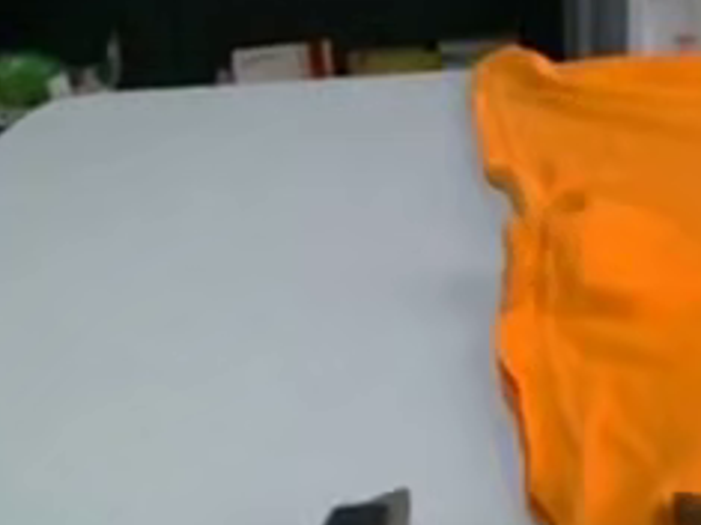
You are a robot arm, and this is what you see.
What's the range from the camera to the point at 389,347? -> 32.2 centimetres
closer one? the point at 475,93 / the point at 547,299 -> The point at 547,299
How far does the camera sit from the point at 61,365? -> 33.8 centimetres
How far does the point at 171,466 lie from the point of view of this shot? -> 27.8 centimetres
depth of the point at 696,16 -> 148.0 centimetres
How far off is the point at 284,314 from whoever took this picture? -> 35.2 centimetres
